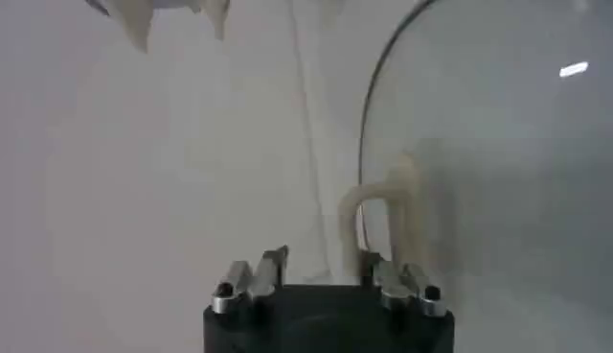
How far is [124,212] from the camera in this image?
1.794 feet

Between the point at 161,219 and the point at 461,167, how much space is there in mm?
511

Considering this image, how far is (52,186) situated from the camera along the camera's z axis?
0.526 meters

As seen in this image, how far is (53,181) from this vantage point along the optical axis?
1.724ft

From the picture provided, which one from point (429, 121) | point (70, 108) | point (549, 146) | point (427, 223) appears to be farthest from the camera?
point (70, 108)

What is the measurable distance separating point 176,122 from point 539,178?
53.1cm

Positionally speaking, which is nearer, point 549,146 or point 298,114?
point 549,146

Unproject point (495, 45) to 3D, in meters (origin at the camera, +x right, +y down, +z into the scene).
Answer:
(0.093, -0.064, 0.153)

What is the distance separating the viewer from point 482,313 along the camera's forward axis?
0.649 feet

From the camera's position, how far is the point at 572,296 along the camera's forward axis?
0.139 metres

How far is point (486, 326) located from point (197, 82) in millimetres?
527

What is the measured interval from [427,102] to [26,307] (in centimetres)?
69.8

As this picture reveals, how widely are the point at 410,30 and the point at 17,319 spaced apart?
730 millimetres

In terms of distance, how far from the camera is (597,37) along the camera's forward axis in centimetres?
11.2

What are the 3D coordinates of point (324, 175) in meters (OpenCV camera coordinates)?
(0.035, -0.003, 0.555)

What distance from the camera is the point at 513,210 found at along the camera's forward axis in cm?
16.1

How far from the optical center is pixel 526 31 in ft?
0.446

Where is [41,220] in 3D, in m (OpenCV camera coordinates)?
(-0.443, 0.073, 0.528)

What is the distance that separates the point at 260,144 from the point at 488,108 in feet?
1.459

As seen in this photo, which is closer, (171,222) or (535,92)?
(535,92)

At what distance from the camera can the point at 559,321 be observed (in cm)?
14.7

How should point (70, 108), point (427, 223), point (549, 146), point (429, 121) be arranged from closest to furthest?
point (549, 146) < point (429, 121) < point (427, 223) < point (70, 108)

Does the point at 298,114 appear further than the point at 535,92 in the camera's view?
Yes
